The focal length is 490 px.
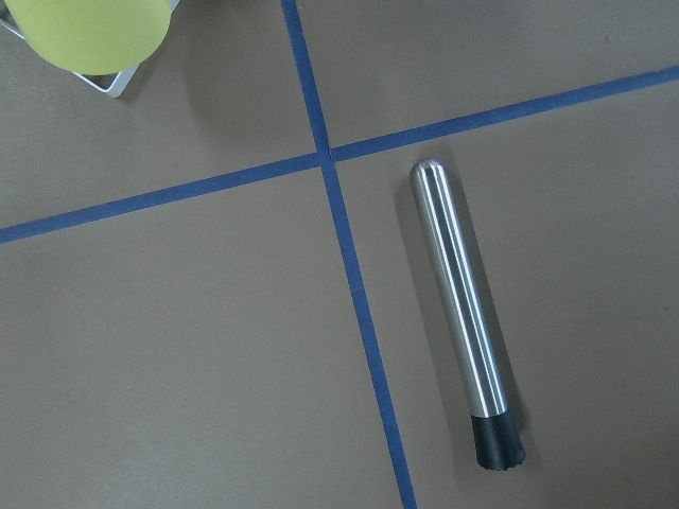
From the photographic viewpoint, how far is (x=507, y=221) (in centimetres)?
34.0

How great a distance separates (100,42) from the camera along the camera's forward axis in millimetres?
237

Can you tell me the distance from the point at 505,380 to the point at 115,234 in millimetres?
289

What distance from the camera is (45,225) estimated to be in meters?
0.338

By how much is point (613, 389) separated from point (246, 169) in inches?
11.76

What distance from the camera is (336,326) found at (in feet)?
1.125

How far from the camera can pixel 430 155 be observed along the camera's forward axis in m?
0.338

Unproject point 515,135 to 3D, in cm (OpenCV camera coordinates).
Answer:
(11.9, -8.3, 33.7)

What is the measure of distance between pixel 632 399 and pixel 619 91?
0.214 meters

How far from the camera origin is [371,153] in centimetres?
33.7

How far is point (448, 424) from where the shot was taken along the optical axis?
347 millimetres

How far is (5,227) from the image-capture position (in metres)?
0.338

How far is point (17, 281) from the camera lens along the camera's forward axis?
340 mm

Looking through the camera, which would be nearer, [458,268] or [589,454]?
[458,268]

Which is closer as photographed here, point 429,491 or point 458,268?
point 458,268

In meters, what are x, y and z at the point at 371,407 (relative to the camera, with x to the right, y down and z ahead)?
(0.022, 0.105, 0.346)

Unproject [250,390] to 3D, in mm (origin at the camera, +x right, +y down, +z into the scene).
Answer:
(-62, 93, 345)

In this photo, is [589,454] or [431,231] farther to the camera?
[589,454]

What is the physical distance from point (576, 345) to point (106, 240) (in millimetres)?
334

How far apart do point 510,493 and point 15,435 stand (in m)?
0.352

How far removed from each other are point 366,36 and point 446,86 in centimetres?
6.3
